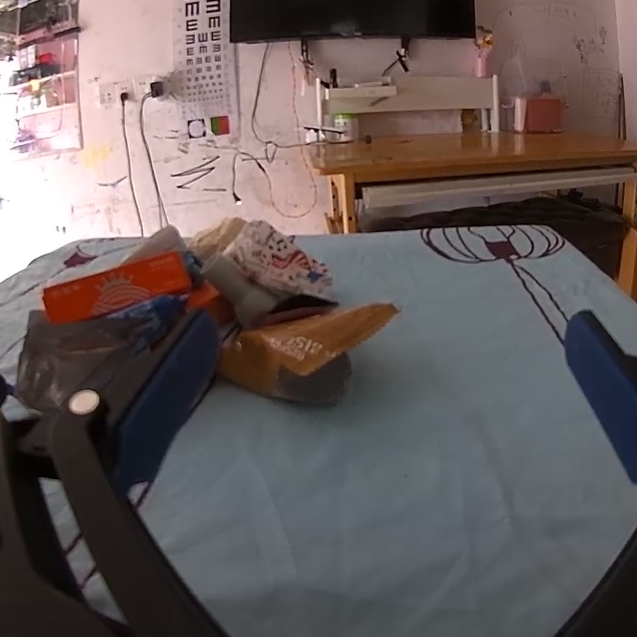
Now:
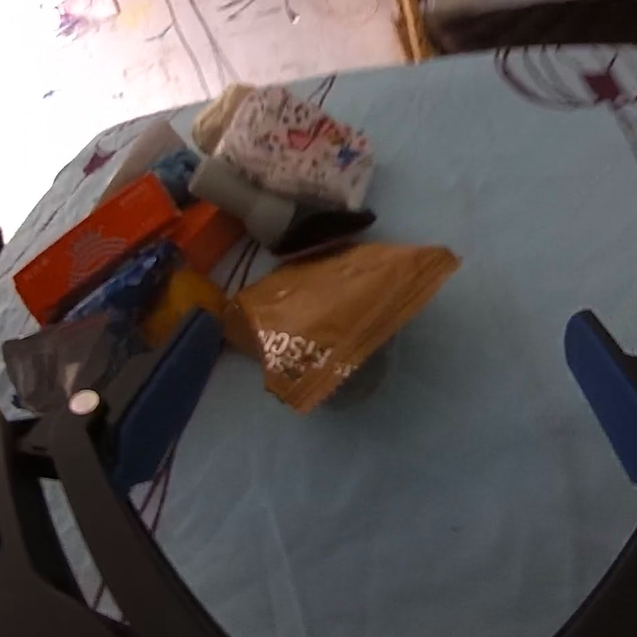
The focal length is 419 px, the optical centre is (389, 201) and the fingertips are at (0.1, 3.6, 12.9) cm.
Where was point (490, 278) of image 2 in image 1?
[414, 348]
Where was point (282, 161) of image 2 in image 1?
[270, 270]
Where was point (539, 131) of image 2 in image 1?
[450, 275]
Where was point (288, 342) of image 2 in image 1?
[294, 339]
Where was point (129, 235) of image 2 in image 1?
[152, 288]
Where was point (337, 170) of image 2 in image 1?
[308, 282]
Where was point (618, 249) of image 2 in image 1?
[507, 333]
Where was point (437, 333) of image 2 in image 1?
[379, 374]
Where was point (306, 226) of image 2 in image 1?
[289, 302]
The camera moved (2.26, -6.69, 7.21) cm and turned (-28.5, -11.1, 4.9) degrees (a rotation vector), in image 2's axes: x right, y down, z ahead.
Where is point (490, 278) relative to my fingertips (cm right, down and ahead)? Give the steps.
In image 1: (414, 348)
Lens distortion: small
With the camera's turn undone = (414, 348) rotated by (28.5, 11.1, -4.9) degrees = (500, 128)
Shift in y = 128 − 278 = -150 px
Pixels from centre = 128 − 201 = -73 px
Depth = (focal length × move down − pixels from centre × move ahead) / shift = (419 × (-6.69) − (-73) × 7.21) / (-150) = (-2803.11 − (-526.33)) / (-150) = -2276.78 / (-150) = 15.2 cm
Right of the camera ≈ 3.8 cm
Down from the camera ≈ 2.9 cm
From the fingertips = (right, down, depth) − fingertips = (3.8, 2.9, 15.2) − (0.1, 3.6, 12.9) = (3.7, -0.7, 2.3) cm
If I closed now, would that point be between the fingertips? no
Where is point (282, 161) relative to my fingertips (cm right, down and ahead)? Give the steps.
In image 1: (270, 270)
Lens distortion: small
With the camera's turn undone = (270, 270) rotated by (28.5, 11.1, -4.9) degrees = (350, 63)
Shift in y = 63 − 161 = -98 px
Pixels from centre = 63 − 201 = -138 px
Depth = (focal length × move down − pixels from centre × move ahead) / shift = (419 × (-6.69) − (-138) × 7.21) / (-98) = (-2803.11 − (-994.98)) / (-98) = -1808.13 / (-98) = 18.5 cm
Right of the camera = (x − centre x) × depth / focal length = (282 − 389) × 18.5 / 419 = -4.7 cm
Down from the camera = (y − centre y) × depth / focal length = (161 − 201) × 18.5 / 419 = -1.8 cm
From the fingertips = (right, down, depth) − fingertips = (-4.7, -1.8, 18.5) − (0.1, 3.6, 12.9) = (-4.8, -5.4, 5.6) cm
If I closed now, would that point be between the fingertips? no
